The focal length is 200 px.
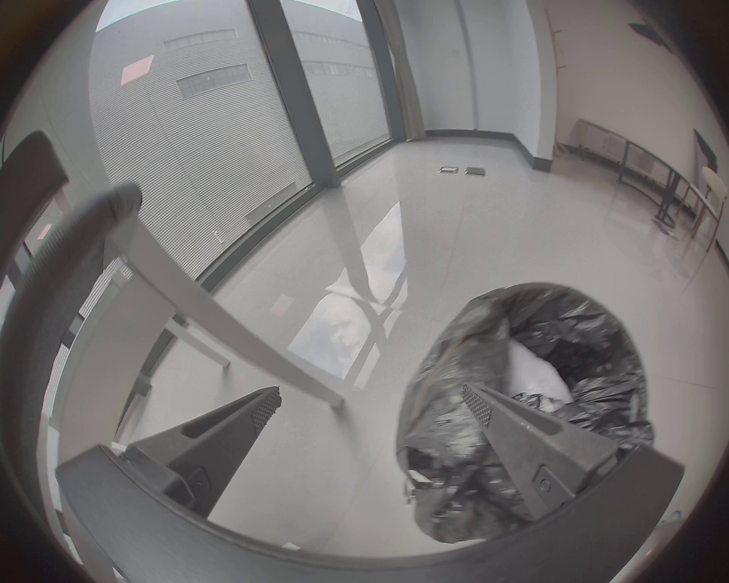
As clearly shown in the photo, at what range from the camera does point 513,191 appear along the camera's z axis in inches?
30.04

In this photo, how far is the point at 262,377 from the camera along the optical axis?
1.464ft

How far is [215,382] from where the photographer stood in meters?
0.458

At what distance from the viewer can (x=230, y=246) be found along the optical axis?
2.779 ft

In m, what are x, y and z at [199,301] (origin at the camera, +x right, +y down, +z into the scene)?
(-0.125, 0.007, 0.123)

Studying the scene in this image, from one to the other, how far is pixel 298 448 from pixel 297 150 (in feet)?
4.651

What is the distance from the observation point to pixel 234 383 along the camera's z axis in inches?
17.64

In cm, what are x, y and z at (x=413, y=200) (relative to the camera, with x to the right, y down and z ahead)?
(23.5, -43.3, 85.7)

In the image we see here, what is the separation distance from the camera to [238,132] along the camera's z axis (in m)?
0.689

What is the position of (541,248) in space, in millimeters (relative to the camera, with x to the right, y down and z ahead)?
(586, -146, 499)

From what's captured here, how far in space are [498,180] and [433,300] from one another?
36.88 inches

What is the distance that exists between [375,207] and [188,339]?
87.9 cm

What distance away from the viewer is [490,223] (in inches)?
24.89

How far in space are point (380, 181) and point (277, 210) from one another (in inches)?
25.13

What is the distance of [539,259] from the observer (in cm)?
47.4

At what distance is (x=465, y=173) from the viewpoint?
0.980 m

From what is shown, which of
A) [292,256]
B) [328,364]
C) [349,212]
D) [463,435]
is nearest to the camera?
[463,435]

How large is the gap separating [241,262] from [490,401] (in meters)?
1.019

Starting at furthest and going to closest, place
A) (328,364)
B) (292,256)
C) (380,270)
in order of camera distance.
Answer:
(292,256) > (380,270) > (328,364)

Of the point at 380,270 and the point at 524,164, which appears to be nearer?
the point at 380,270

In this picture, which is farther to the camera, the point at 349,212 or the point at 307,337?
the point at 349,212

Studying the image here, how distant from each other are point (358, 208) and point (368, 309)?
0.611m

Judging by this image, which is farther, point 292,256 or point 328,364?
point 292,256
